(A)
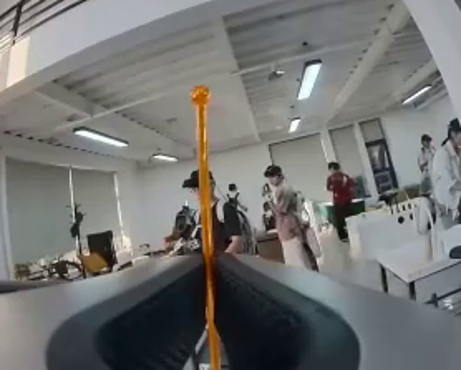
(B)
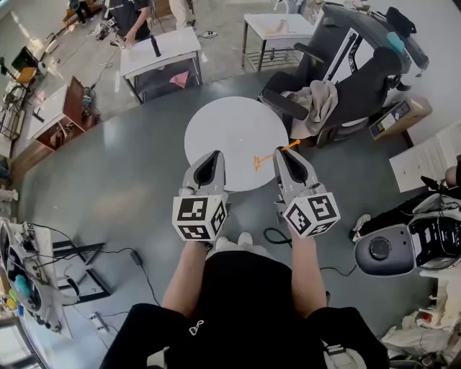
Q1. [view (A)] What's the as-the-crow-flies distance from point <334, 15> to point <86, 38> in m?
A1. 2.34 meters

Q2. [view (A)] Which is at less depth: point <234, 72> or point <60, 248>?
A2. point <234, 72>

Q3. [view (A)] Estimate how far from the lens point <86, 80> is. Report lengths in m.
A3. 2.37 meters

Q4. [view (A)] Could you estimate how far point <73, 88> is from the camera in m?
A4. 2.45 meters

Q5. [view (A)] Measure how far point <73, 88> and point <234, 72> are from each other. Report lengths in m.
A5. 1.90 meters

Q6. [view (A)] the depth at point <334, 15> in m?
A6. 2.09 meters

